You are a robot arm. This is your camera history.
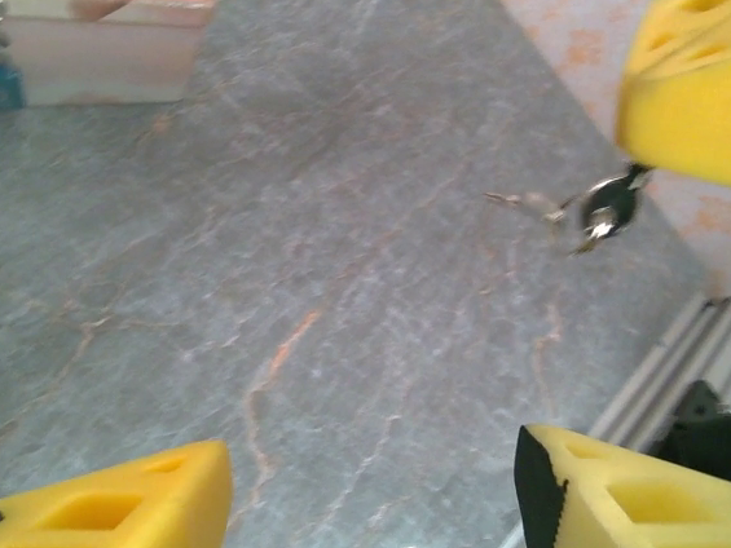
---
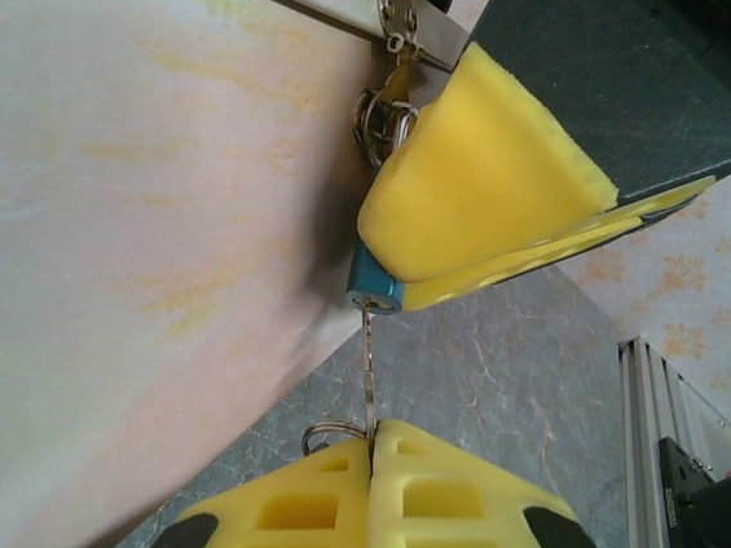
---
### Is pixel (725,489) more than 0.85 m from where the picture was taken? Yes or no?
No

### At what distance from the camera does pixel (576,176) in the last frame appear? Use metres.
Looks like 0.079 m.

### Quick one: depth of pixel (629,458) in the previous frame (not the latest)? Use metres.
Looks like 0.077 m.

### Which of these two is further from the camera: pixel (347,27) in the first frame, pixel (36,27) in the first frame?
Probably pixel (347,27) in the first frame.

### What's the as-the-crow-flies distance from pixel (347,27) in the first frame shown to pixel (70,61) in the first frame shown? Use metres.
I get 0.290 m.

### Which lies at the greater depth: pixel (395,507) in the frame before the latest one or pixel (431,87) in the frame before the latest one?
Pixel (431,87) in the frame before the latest one sits farther back.

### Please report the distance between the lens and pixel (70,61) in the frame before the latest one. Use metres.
0.287 m from the camera.

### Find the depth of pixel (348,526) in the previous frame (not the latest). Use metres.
Approximately 0.289 m.

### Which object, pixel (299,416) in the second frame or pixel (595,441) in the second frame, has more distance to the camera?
Pixel (595,441) in the second frame, it's more distant.

